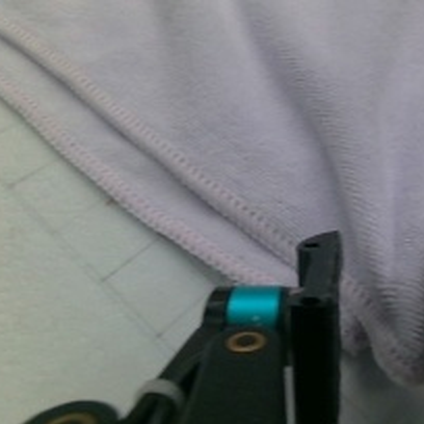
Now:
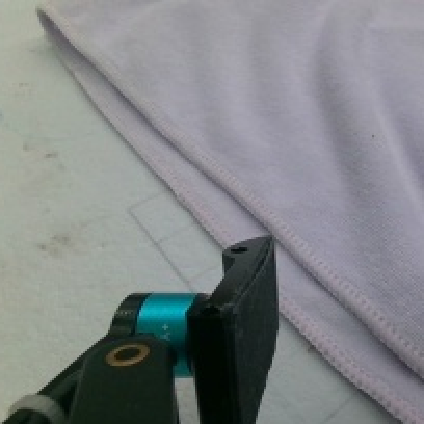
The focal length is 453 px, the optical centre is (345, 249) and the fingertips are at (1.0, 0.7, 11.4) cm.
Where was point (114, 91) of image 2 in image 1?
out of view
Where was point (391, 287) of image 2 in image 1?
[195, 128]
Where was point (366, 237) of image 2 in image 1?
[176, 84]
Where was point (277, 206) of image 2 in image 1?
[78, 61]
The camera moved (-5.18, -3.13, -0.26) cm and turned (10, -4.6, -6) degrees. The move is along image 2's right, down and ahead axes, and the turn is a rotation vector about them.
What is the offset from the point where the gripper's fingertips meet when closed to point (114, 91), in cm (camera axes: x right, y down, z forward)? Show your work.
Match in image 1: out of view, so can't triangulate
Depth ≈ 23.7 cm
Right of the camera ≈ -12.2 cm
Down from the camera ≈ -8.4 cm
Offset = (right, down, depth) − fingertips = (-12.2, -8.4, 23.7) − (1.0, 0.7, 11.4) = (-13.2, -9.1, 12.3) cm
Between the fingers? no
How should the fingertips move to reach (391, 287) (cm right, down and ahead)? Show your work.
Match in image 1: (195, 128)
Lens distortion: small
Without the rotation = (195, 128) rotated by (-10, 4.6, 6) degrees = (247, 199)
Shift in x = 247 − 391 = -144 px
Pixels from centre = 247 − 345 = -98 px
Depth = (focal length × move right − pixels from centre × move ahead) / shift = (453 × (-5.18) − (-98) × (-0.26)) / (-144) = (-2346.54 − 25.48) / (-144) = -2372.02 / (-144) = 16.5 cm
Right of the camera = (x − centre x) × depth / focal length = (391 − 345) × 16.5 / 453 = 1.7 cm
Down from the camera = (y − centre y) × depth / focal length = (287 − 249) × 16.5 / 453 = 1.4 cm
Offset = (right, down, depth) − fingertips = (1.7, 1.4, 16.5) − (1.0, 0.7, 11.4) = (0.7, 0.7, 5.1) cm
Between the fingers? no
